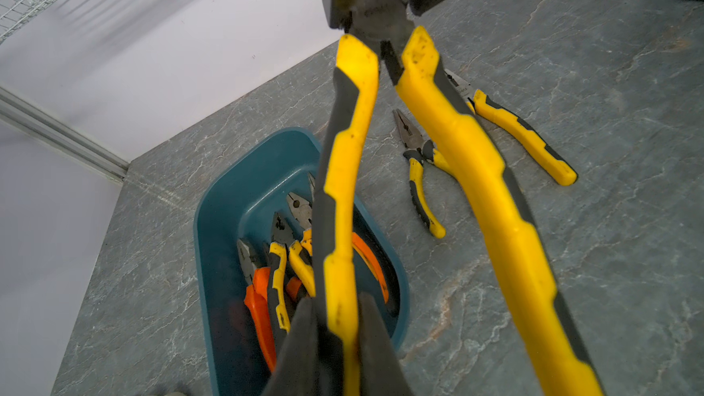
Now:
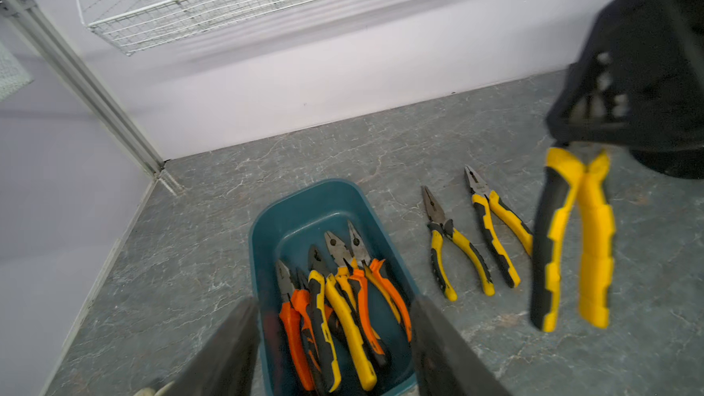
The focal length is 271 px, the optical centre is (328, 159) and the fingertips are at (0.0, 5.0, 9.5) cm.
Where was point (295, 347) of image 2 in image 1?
[263, 334]
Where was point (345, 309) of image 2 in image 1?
[311, 279]
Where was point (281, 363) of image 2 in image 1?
[250, 356]
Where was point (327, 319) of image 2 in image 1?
[287, 298]
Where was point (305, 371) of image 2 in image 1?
[273, 359]
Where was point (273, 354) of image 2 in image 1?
[242, 347]
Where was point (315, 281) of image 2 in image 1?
[274, 255]
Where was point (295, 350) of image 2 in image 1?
[263, 337]
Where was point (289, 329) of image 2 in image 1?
[255, 315]
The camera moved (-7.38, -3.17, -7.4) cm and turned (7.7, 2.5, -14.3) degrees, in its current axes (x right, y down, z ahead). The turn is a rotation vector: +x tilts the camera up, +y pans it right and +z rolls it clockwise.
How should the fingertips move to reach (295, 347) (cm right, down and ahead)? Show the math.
In image 1: (263, 334)
Lens distortion: small
Corrected for the turn = (263, 334) rotated by (-7.7, -2.5, 14.3) degrees = (192, 367)
Disparity in x = 192 − 295 = -103 px
Pixels from centre = 192 − 328 = -136 px
Depth = (focal length × move right − pixels from centre × move ahead) / disparity = (271 × (-7.38) − (-136) × (-7.4)) / (-103) = (-1999.98 − 1006.4) / (-103) = -3006.38 / (-103) = 29.2 cm
Right of the camera ≈ -3.6 cm
Down from the camera ≈ 19.1 cm
From the fingertips = (right, down, depth) − fingertips = (-3.6, 19.1, 29.2) − (0.0, 5.0, 9.5) = (-3.6, 14.1, 19.7) cm
Between the fingers? no
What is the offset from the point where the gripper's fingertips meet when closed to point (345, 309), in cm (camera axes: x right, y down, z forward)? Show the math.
In image 1: (311, 279)
Lens distortion: small
Corrected for the turn = (311, 279) rotated by (-7.7, -2.5, 14.3) degrees = (261, 316)
Disparity in x = 261 − 345 = -84 px
Pixels from centre = 261 − 328 = -67 px
Depth = (focal length × move right − pixels from centre × move ahead) / disparity = (271 × (-7.38) − (-67) × (-7.4)) / (-84) = (-1999.98 − 495.8) / (-84) = -2495.78 / (-84) = 29.7 cm
Right of the camera ≈ 1.8 cm
Down from the camera ≈ 15.4 cm
From the fingertips = (right, down, depth) − fingertips = (1.8, 15.4, 29.7) − (0.0, 5.0, 9.5) = (1.8, 10.4, 20.2) cm
Between the fingers? no
